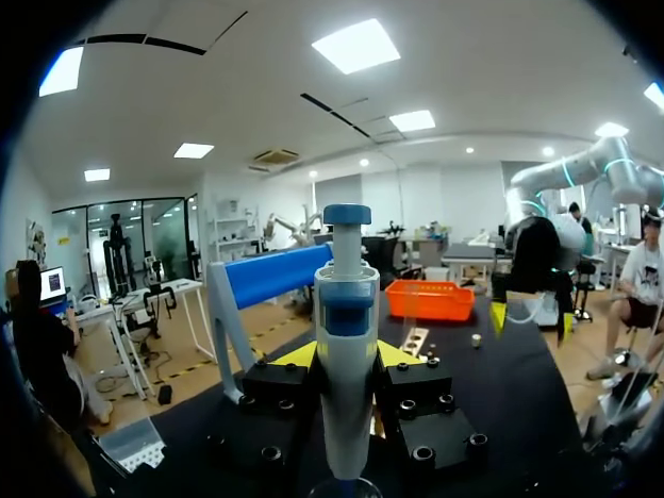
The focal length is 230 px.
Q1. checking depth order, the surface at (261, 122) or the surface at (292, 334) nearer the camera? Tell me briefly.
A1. the surface at (292, 334)

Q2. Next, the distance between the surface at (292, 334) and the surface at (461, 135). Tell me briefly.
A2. Best guess: 3.99 m.

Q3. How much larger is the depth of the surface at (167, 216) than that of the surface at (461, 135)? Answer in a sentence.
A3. I'd say 1.58 m.

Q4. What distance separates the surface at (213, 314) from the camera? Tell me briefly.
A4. Around 0.29 m.

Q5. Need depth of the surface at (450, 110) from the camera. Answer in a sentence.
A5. It's about 2.38 m away.

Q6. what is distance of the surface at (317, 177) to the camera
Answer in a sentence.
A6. The depth is 6.04 m.

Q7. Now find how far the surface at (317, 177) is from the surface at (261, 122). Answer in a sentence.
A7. The distance is about 3.39 m.

